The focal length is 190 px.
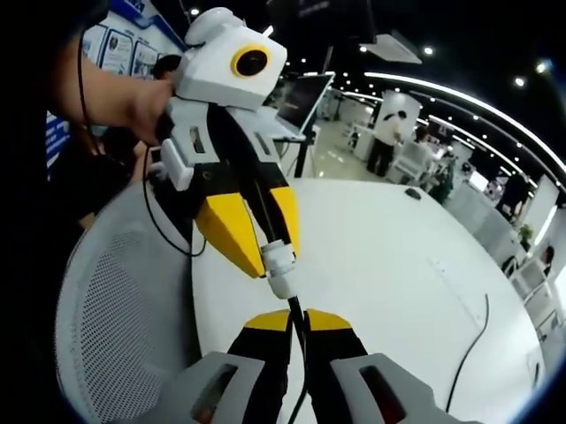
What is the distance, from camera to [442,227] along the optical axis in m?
0.63

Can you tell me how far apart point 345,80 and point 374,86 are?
0.92 metres

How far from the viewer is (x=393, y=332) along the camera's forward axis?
24.9cm

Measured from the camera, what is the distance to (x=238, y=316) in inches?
9.50

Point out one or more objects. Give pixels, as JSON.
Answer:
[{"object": "thin black cable", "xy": [299, 325]}]

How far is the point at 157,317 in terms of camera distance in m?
0.18

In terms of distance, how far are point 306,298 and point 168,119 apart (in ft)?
0.98

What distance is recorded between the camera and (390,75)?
3.36 meters

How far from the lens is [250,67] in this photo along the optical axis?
0.09 m

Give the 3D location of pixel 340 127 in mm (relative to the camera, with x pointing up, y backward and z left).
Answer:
(2552, -4646, -1363)

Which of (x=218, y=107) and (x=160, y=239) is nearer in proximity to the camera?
(x=218, y=107)

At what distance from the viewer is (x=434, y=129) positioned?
7.894ft

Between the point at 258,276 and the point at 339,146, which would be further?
the point at 339,146

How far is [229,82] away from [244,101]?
27 millimetres

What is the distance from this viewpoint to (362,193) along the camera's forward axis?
0.68m

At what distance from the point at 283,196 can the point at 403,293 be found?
36.0 cm

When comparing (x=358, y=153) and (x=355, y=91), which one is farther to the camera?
(x=355, y=91)

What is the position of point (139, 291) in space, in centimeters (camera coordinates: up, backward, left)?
(-9.7, -17.3, 20.2)
